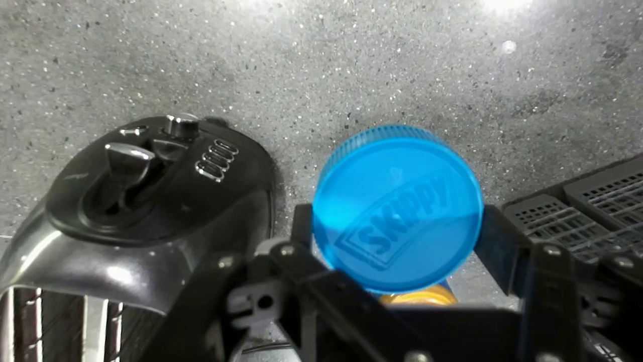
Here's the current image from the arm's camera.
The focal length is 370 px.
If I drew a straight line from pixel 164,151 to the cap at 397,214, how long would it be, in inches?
7.1 inches.
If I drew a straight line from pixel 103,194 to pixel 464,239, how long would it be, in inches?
7.6 inches.
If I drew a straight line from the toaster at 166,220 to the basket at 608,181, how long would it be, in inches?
15.1 inches.
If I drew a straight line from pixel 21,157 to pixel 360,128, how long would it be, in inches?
12.8 inches.
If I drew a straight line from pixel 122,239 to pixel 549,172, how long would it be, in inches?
14.9 inches.
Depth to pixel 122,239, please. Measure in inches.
7.7 inches.
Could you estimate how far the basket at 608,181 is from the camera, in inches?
13.7 inches.
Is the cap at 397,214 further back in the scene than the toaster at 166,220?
Nope.
